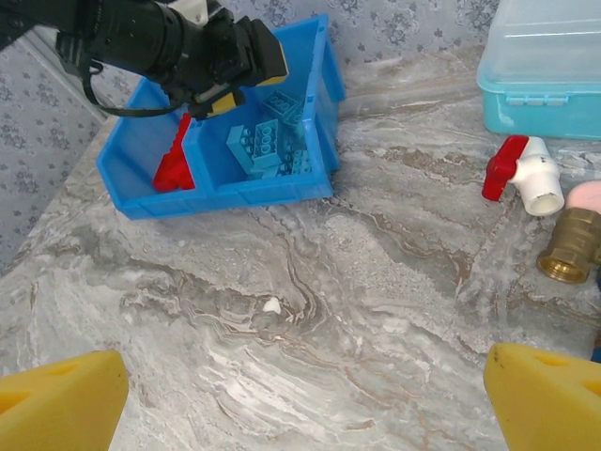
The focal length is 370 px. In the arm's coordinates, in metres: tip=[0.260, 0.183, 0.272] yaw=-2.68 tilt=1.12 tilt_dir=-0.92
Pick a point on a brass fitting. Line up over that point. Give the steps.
Brass fitting: at (573, 246)
Going straight down, the gripper lands: below the image
Gap right in the image: about 0.150 m
Gap up in the image: about 0.134 m
Image right, in the arm's axes = (cos(yaw), sin(yaw)) = (cos(-2.68), sin(-2.68)) = (-0.895, -0.445)
Image up, in the arm's axes = (-sin(yaw), cos(yaw)) = (0.445, -0.895)
Move = gap right * image right + gap up * image up = 0.150 * (-0.895, -0.445) + 0.134 * (0.445, -0.895) = (-0.075, -0.187) m
Target = tip + move = (0.260, 0.183) + (-0.075, -0.187) = (0.185, -0.004) m
Distance to move = sqrt((-0.075)^2 + (-0.187)^2) = 0.201 m
Already lined up (within 0.02 m)? 0.201 >= 0.02, so no
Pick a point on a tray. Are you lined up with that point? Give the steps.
Tray: at (216, 194)
Going straight down, the gripper lands: below the image
Gap right in the image: about -0.186 m
Gap up in the image: about 0.275 m
Image right, in the arm's axes = (cos(yaw), sin(yaw)) = (cos(-2.68), sin(-2.68)) = (-0.895, -0.445)
Image up, in the arm's axes = (-sin(yaw), cos(yaw)) = (0.445, -0.895)
Move = gap right * image right + gap up * image up = -0.186 * (-0.895, -0.445) + 0.275 * (0.445, -0.895) = (0.289, -0.163) m
Target = tip + move = (0.260, 0.183) + (0.289, -0.163) = (0.549, 0.020) m
Distance to move = sqrt(0.289^2 + (-0.163)^2) = 0.332 m
Lined up (within 0.02 m)? 0.332 >= 0.02, so no
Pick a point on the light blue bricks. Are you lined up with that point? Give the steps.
Light blue bricks: at (268, 146)
Going straight down, the gripper lands: below the image
Gap right in the image: about -0.117 m
Gap up in the image: about 0.332 m
Image right, in the arm's axes = (cos(yaw), sin(yaw)) = (cos(-2.68), sin(-2.68)) = (-0.895, -0.445)
Image up, in the arm's axes = (-sin(yaw), cos(yaw)) = (0.445, -0.895)
Move = gap right * image right + gap up * image up = -0.117 * (-0.895, -0.445) + 0.332 * (0.445, -0.895) = (0.252, -0.245) m
Target = tip + move = (0.260, 0.183) + (0.252, -0.245) = (0.512, -0.062) m
Distance to move = sqrt(0.252^2 + (-0.245)^2) = 0.351 m
Lined up (within 0.02 m)? 0.351 >= 0.02, so no
